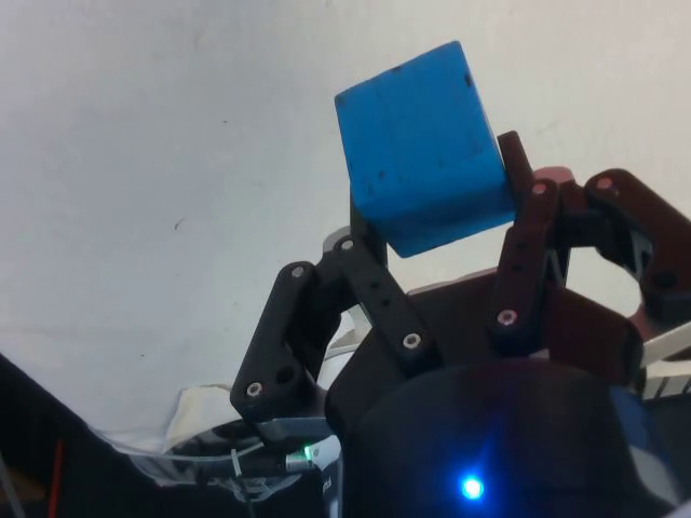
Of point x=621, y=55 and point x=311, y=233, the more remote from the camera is point x=311, y=233.
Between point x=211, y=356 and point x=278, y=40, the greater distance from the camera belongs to point x=211, y=356.
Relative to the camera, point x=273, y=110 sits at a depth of 18 inches.
